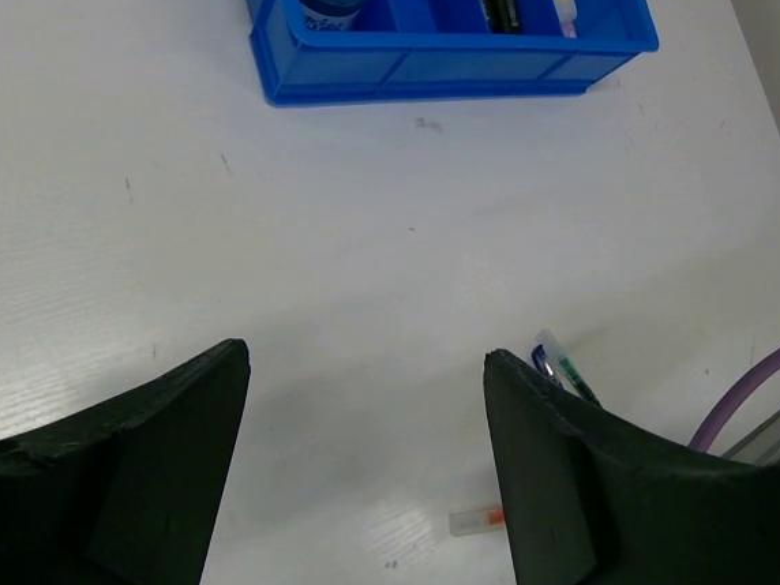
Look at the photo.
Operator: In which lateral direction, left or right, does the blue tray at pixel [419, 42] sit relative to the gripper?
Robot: right
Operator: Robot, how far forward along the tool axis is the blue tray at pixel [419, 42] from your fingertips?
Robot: 0.266 m
